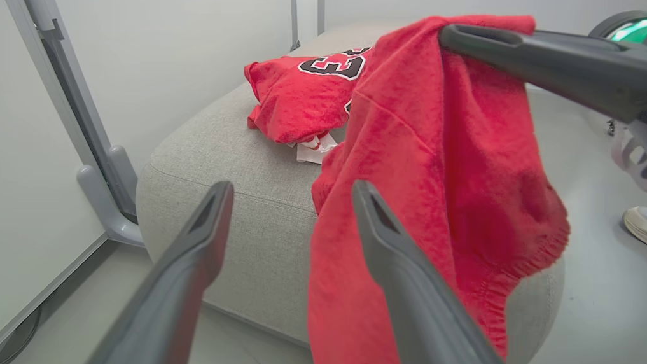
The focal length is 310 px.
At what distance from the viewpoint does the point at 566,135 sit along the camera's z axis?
3.804ft

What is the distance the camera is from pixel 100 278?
66.9 centimetres

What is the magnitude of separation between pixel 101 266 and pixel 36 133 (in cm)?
34.9

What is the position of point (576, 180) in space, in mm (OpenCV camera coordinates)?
(746, -5, 945)

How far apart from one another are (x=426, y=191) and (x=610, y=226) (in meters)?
0.948

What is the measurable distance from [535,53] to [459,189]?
0.061 m

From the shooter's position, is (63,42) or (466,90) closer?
(466,90)

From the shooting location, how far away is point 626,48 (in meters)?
0.121

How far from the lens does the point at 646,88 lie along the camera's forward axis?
0.353 ft

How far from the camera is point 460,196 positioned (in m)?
0.142

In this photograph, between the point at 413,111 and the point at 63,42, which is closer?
the point at 413,111

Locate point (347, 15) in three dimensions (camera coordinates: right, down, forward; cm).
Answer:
(10.2, -70.9, 129.4)

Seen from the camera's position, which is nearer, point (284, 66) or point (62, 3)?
point (284, 66)

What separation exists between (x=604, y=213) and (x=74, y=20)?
4.217 feet

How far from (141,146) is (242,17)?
22.83 inches

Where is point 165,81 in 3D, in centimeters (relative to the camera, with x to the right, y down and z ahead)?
(-40.2, -25.6, 75.3)

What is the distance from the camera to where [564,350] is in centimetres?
55.5

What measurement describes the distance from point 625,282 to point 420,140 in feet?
2.701

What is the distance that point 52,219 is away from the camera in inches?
21.58

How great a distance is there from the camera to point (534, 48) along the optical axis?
119 millimetres

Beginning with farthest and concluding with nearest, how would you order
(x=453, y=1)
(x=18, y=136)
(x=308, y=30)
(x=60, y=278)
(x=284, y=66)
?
(x=308, y=30), (x=453, y=1), (x=60, y=278), (x=18, y=136), (x=284, y=66)

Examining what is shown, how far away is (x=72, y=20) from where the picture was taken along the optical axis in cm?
50.4

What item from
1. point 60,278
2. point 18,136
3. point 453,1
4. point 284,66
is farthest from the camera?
point 453,1
